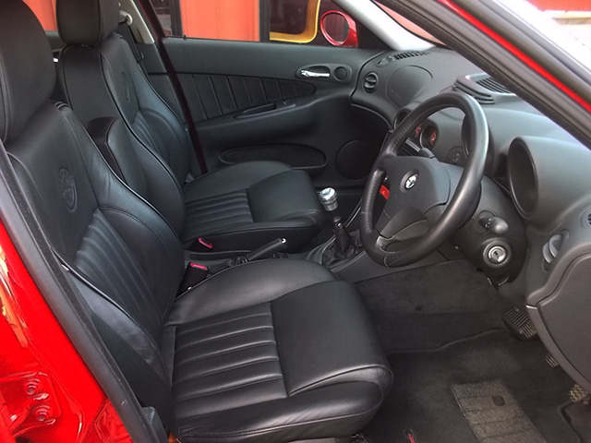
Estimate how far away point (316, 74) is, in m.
1.851
